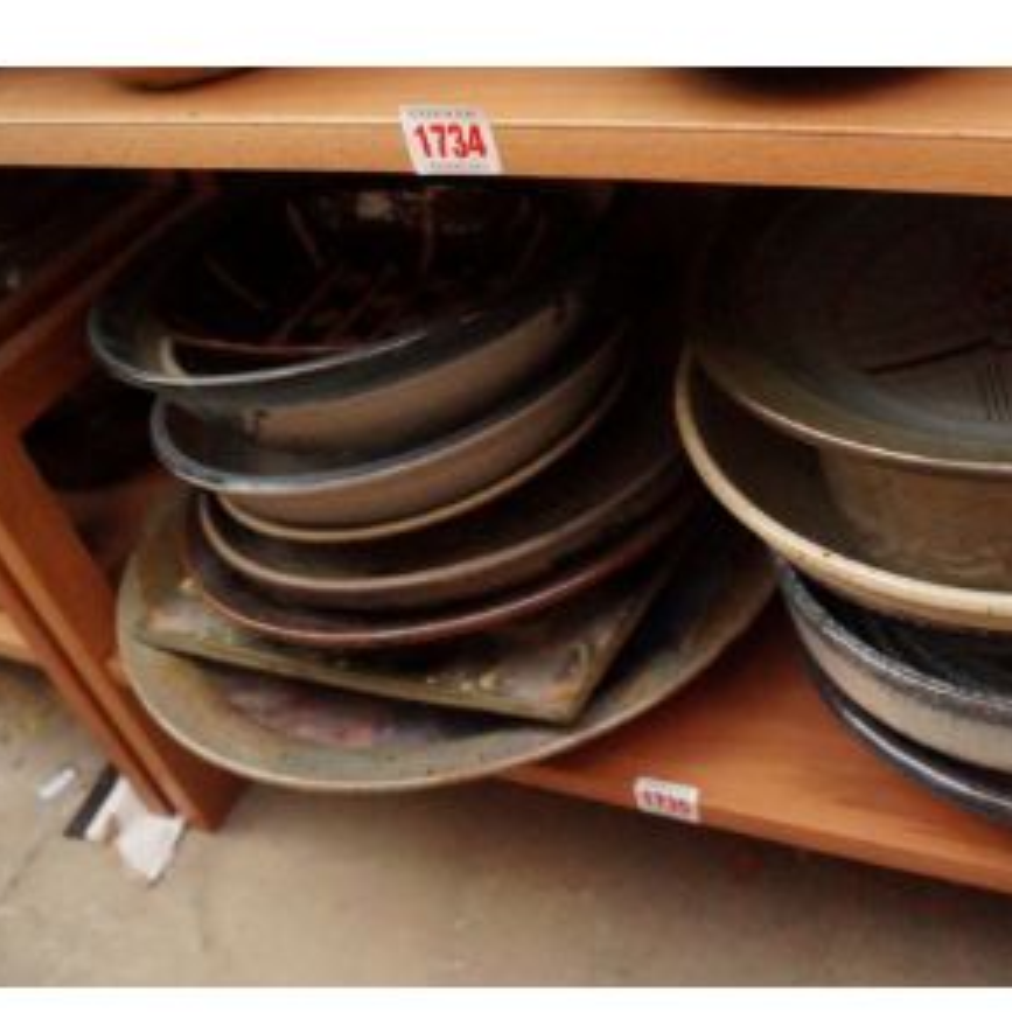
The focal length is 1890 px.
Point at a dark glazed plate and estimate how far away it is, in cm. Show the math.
Position in the image: (425, 733)
Edges: (180, 740), (768, 600)
Apparent size = √((768 − 180)² + (740 − 600)²) = 604 px
Real size ≈ 31.6 cm
Distance = focal length × real size / apparent size = 1890 × 31.6 / 604 = 98.9 cm
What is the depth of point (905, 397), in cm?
83.4
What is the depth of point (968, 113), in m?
0.683
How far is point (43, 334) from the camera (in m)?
1.009
